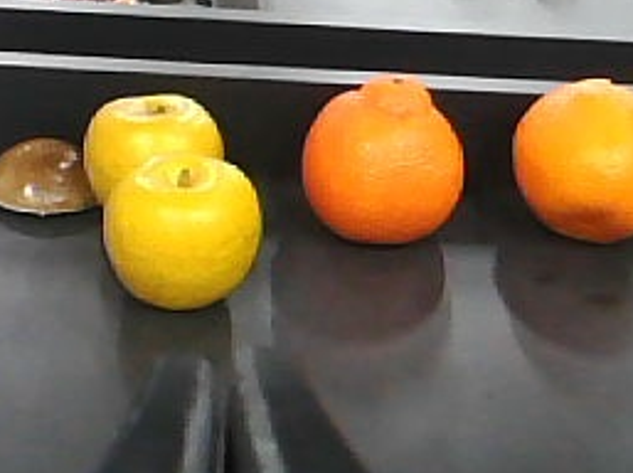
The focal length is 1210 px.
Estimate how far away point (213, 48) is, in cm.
88.5
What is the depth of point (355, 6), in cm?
111.8
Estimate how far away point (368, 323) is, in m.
0.646
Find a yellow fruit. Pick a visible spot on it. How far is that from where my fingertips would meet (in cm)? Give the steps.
Where the fingertips would meet: at (222, 440), depth ≈ 12.0 cm
Yellow fruit: at (183, 218), depth ≈ 62.0 cm
Forward = object depth - fingertip depth = 62.0 - 12.0 = 50.0 cm
Right of the fingertips ≈ -1.9 cm
Down from the fingertips ≈ 1.1 cm
Total distance = sqrt(forward^2 + right^2 + down^2) = sqrt(50.0^2 + (-1.9)^2 + 1.1^2) = 50.0 cm
